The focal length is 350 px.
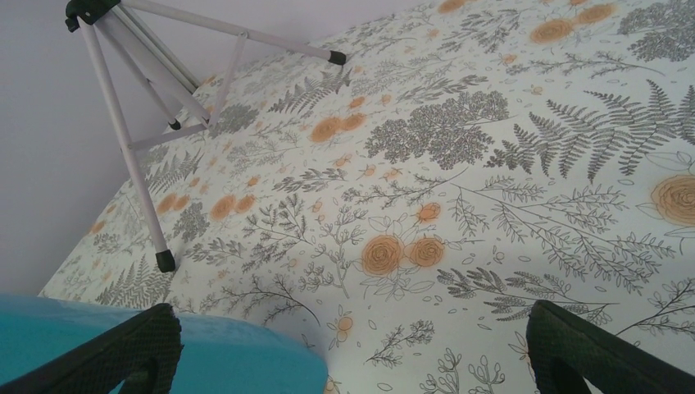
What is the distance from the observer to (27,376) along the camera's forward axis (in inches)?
2.39

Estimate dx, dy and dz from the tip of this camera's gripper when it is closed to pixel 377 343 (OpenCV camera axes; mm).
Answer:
(19, 73, 167)

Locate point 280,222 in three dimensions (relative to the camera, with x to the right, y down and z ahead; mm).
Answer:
(-77, 26, 398)

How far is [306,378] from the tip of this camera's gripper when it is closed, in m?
0.18

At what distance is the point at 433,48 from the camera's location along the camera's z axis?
46.3 centimetres

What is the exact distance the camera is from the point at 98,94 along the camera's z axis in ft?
2.29

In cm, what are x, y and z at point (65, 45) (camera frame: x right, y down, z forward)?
(-53.4, -29.1, 65.7)

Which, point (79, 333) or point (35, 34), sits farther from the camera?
point (35, 34)

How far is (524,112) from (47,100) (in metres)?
0.78

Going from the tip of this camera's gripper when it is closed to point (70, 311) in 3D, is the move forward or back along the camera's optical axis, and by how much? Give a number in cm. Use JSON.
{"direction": "forward", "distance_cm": 6.7}

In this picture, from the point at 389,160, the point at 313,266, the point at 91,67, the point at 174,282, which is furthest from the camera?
the point at 91,67

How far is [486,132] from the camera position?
33.4 centimetres

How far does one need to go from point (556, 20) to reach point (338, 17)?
1.186 ft

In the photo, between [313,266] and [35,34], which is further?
[35,34]

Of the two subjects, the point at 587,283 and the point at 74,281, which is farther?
the point at 74,281

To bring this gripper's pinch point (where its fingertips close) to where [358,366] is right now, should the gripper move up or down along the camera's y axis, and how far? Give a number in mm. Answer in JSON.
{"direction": "down", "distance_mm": 89}

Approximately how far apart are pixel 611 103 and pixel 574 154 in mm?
61

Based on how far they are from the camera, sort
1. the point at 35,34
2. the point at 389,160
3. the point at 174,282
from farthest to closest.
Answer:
the point at 35,34 > the point at 174,282 > the point at 389,160

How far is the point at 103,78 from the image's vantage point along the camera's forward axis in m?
0.40

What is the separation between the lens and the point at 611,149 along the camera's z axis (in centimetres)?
26.6

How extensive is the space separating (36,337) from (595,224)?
0.32m

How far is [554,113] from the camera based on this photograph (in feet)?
1.02

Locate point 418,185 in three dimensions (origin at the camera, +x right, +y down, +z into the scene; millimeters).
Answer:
(66, -14, 335)

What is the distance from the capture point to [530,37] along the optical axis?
386 millimetres

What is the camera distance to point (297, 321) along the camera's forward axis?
0.31 meters

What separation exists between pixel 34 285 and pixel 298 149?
1.784 feet

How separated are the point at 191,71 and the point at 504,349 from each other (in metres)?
0.88
